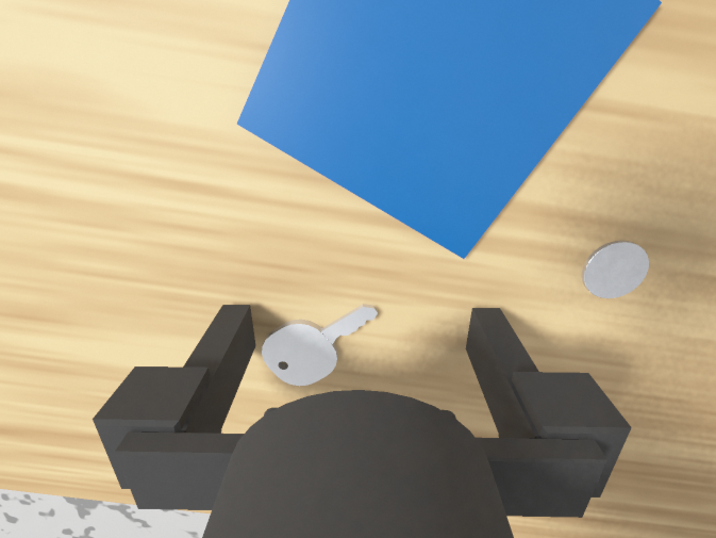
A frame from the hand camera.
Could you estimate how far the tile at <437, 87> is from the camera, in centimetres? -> 10.8
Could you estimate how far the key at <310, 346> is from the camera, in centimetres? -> 14.4
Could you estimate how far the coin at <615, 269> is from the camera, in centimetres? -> 12.9
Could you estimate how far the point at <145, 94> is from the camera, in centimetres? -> 11.3
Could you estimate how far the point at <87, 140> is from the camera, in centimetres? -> 11.8
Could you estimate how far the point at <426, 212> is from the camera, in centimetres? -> 12.2
